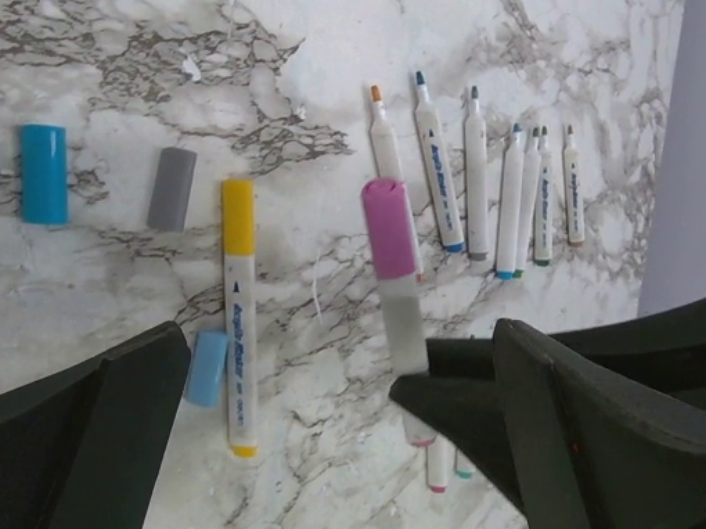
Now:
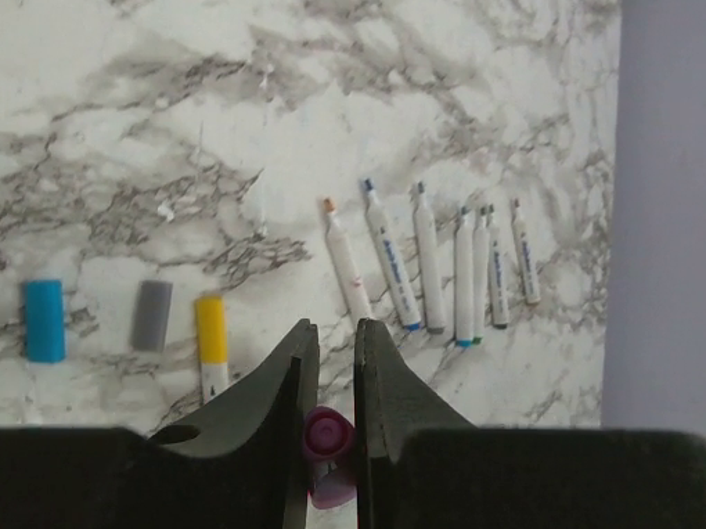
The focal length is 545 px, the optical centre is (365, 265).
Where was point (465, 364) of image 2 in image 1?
[503, 299]
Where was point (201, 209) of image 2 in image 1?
[232, 74]
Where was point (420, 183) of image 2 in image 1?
[473, 88]
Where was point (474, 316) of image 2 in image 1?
[517, 246]
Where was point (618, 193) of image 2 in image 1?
[667, 139]
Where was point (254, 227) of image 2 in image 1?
[291, 107]
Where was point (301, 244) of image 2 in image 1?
[341, 135]
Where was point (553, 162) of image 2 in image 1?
[609, 92]
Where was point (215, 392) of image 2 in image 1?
[239, 290]
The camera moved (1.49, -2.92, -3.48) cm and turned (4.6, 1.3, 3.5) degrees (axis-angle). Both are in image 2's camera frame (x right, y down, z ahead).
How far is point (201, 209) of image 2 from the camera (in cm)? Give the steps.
Match in image 1: (232, 74)
Lens distortion: small
Without the rotation = (232, 74) rotated by (-4.6, -1.3, -3.5) degrees = (212, 129)
Shift in y = 129 - 209 = -80 px
Pixels from centre = 129 - 265 = -136 px
Depth = (focal length * move down - pixels from centre * move ahead) / shift = (545 * (-2.92) - (-136) * (-3.48)) / (-80) = (-1591.4 - 473.28) / (-80) = -2064.68 / (-80) = 25.8 cm
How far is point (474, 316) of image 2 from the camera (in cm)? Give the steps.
Match in image 1: (517, 246)
Lens distortion: small
Without the rotation = (517, 246) rotated by (-4.6, -1.3, -3.5) degrees = (504, 281)
Shift in y = 281 - 316 = -35 px
Pixels from centre = 281 - 265 = 16 px
Depth = (focal length * move down - pixels from centre * move ahead) / shift = (545 * (-2.92) - 16 * (-3.48)) / (-35) = (-1591.4 - (-55.68)) / (-35) = -1535.72 / (-35) = 43.9 cm
